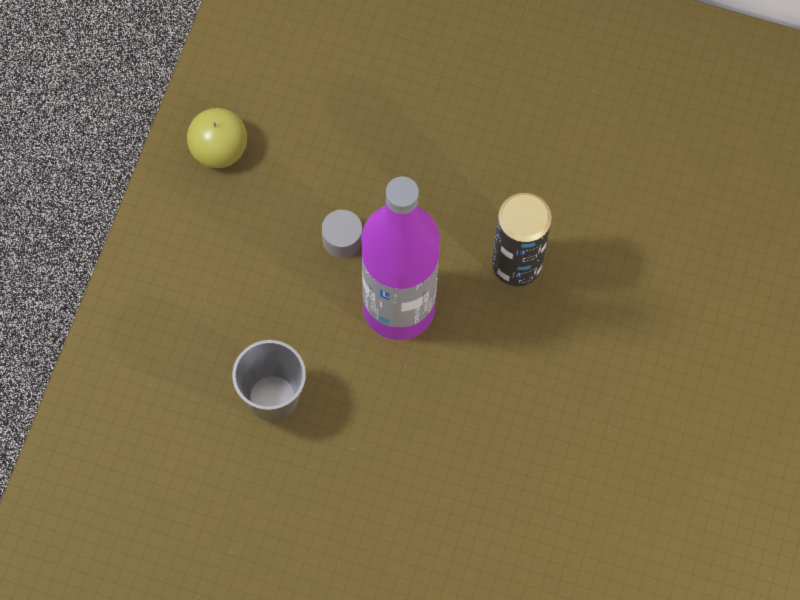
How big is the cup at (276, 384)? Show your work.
Real size ≈ 7.8 cm
Edges: (247, 347), (294, 408)
Apparent size = √((294 − 247)² + (408 − 347)²) = 77 px
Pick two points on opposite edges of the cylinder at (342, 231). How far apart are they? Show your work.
Real size ≈ 5.0 cm
Edges: (342, 210), (342, 257)
Apparent size = 257 − 210 = 47 px
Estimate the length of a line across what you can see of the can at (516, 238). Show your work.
Real size ≈ 5.0 cm
Edges: (496, 236), (546, 243)
Apparent size = √((546 − 496)² + (243 − 236)²) = 50 px
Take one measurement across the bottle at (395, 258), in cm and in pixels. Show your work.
Real size ≈ 7.3 cm
Edges: (362, 258), (438, 258)
Apparent size = 438 − 362 = 76 px
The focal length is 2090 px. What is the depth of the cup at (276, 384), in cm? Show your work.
Depth = focal length × real size / apparent size = 2090 × 7.8 / 77 = 211.7 cm
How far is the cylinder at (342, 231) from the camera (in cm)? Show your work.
Depth = focal length × real size / apparent size = 2090 × 5.0 / 47 = 222.3 cm
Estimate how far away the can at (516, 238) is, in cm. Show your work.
Depth = focal length × real size / apparent size = 2090 × 5.0 / 50 = 209.0 cm
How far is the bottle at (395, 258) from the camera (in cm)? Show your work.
Depth = focal length × real size / apparent size = 2090 × 7.3 / 76 = 200.8 cm
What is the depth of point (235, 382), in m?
2.085
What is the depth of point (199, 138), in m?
2.204
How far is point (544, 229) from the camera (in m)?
2.086
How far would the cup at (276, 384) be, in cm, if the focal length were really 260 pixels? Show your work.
Depth = focal length × real size / apparent size = 260 × 7.8 / 77 = 26.3 cm
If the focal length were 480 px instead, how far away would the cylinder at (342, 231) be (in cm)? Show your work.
Depth = focal length × real size / apparent size = 480 × 5.0 / 47 = 51.1 cm
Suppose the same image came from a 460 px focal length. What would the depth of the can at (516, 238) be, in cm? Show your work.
Depth = focal length × real size / apparent size = 460 × 5.0 / 50 = 46.0 cm
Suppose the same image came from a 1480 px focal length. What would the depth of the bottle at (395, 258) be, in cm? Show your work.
Depth = focal length × real size / apparent size = 1480 × 7.3 / 76 = 142.2 cm
